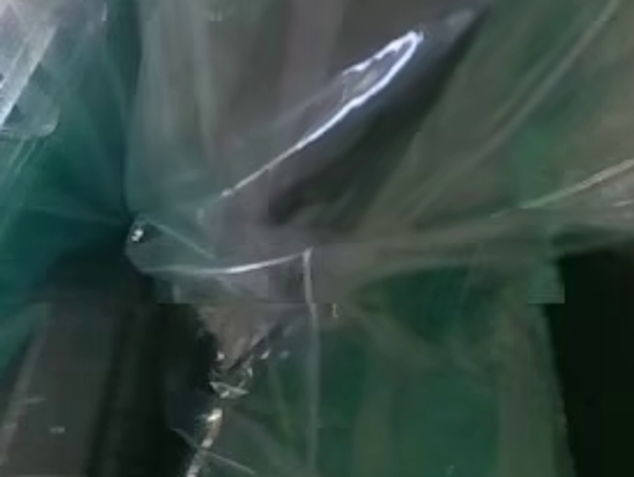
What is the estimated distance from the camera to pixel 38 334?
72mm

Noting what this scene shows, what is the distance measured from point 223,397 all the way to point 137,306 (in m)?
0.012

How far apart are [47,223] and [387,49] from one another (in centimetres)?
3.5

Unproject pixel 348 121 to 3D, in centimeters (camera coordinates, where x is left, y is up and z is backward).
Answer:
(-0.2, 0.9, -7.2)

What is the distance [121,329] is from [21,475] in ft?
0.043

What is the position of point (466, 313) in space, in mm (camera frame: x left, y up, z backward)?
(-13, -7, -83)

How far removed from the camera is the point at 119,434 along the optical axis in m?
0.066

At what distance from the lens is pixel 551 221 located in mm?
82

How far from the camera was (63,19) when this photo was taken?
0.077m

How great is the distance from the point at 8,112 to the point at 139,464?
0.033 m

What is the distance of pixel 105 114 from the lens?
0.080 meters

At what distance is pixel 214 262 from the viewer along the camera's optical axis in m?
0.077

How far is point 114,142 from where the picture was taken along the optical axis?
8.2cm

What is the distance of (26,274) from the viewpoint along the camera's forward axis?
85mm

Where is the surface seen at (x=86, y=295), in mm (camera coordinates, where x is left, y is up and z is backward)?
(19, -5, -75)

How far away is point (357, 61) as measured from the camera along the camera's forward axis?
70mm
